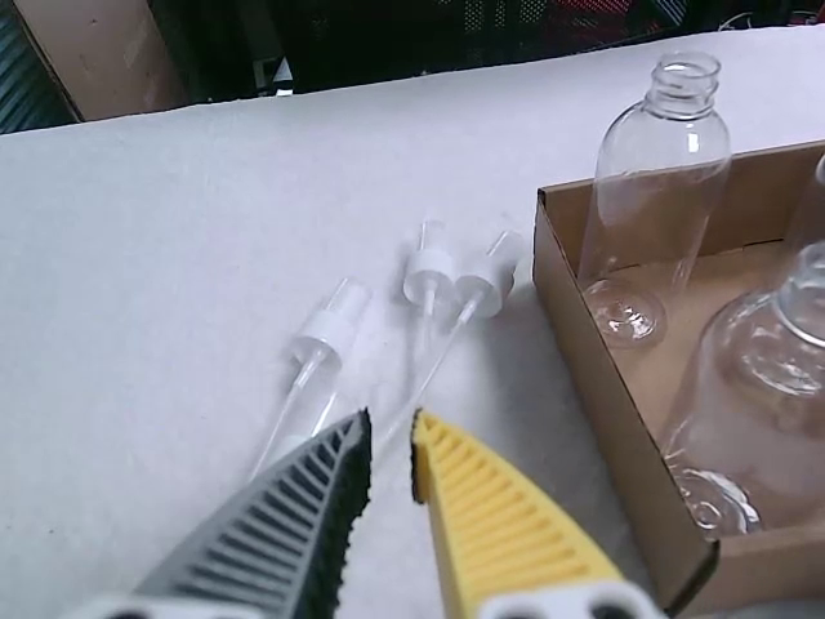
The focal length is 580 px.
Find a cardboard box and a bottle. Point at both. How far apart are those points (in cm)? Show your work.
Cardboard box: pixel (101, 48), depth ~ 127.9 cm
Bottle: pixel (663, 164), depth ~ 18.9 cm
Difference across the image ~ 93.2 cm
Depth difference = 127.9 - 18.9 = 109.0 cm
Straight-line distance = sqrt(difference across the image**2 + depth difference**2) = sqrt(93.2**2 + 109.0**2) = 143.4 cm
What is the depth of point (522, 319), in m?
0.261
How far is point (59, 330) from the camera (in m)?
0.285
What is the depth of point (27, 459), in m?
0.235
